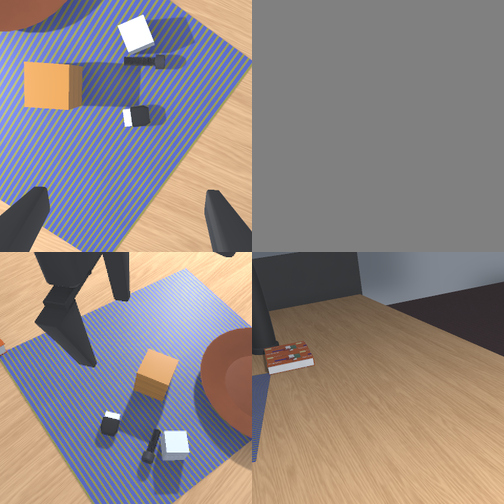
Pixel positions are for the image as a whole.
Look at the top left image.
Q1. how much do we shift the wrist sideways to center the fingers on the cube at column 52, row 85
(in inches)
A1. 4.2 inches left or so.

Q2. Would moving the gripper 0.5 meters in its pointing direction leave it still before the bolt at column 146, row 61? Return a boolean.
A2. false

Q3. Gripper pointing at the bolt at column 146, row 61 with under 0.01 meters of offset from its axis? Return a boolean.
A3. false

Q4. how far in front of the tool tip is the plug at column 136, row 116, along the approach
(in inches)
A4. Still 9.0 inches.

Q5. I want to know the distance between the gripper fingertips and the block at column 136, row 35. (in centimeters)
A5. I'd put it at 24.2 centimeters.

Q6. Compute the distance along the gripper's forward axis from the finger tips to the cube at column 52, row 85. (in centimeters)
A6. The cube at column 52, row 85: 20.5 centimeters.

